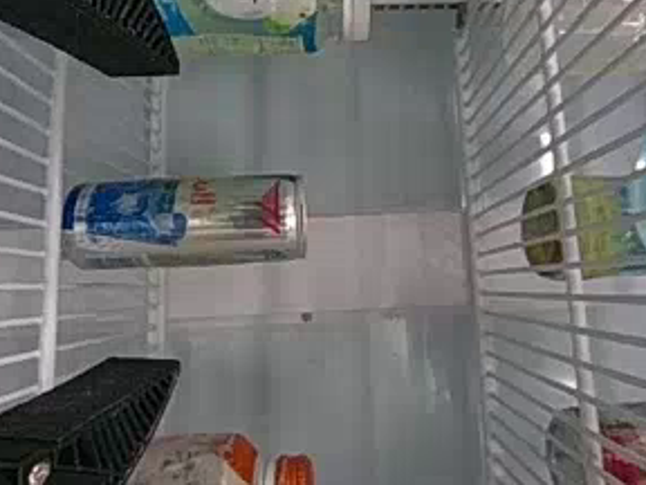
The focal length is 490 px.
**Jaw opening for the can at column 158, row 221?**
Around 4.8 cm across.

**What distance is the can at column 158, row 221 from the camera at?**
Roughly 26.5 cm from the viewpoint.

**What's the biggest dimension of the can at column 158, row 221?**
Estimated 13.1 cm.

